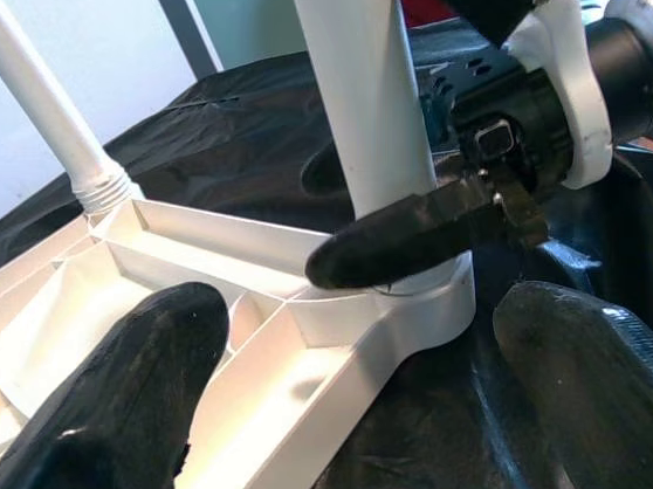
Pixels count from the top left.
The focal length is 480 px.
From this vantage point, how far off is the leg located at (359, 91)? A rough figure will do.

Around 6 in.

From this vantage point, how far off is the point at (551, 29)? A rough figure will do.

Around 6 in.

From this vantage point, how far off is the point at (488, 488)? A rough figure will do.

Around 6 in.

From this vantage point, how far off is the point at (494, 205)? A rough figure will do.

Around 6 in.

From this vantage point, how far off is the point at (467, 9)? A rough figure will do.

Around 6 in.

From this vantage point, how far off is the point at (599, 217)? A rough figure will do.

Around 11 in.

